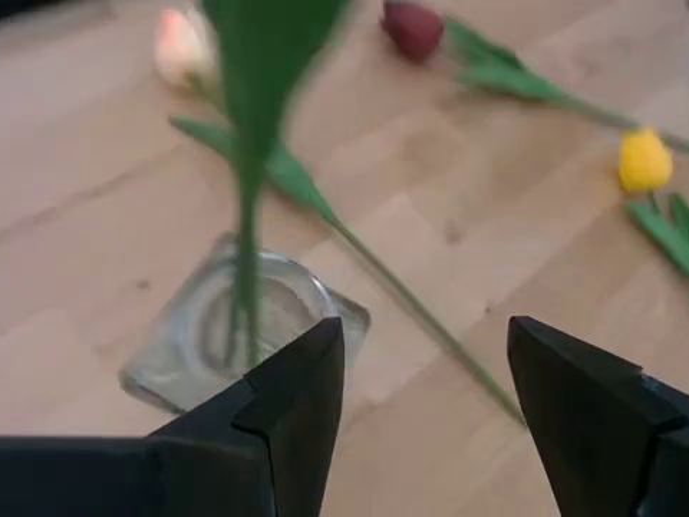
If this image were rotated 180 degrees, on which side of the yellow tulip at (646, 167) would the dark red tulip at (414, 23) be, right or left? Right.
In a pixel editor, which arrow, left or right, would you hold to drag a marker placed on the dark red tulip at (414, 23) over to the yellow tulip at (646, 167)? Right.
A scan reads the image's pixels row by row starting from the top. Which does it reach first, the yellow tulip at (646, 167) or the dark red tulip at (414, 23)? The dark red tulip.
